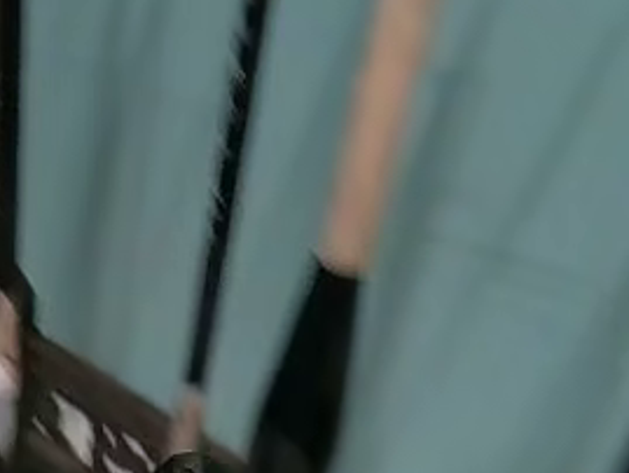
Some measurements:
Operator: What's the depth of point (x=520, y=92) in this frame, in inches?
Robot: 13.5 in
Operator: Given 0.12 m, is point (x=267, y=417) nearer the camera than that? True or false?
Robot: false
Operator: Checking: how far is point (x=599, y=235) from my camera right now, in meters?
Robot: 0.344 m
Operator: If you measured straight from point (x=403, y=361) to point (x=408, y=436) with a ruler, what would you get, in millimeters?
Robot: 35 mm
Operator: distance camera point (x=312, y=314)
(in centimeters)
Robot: 23.7 cm
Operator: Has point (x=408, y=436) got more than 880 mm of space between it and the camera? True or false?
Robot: false
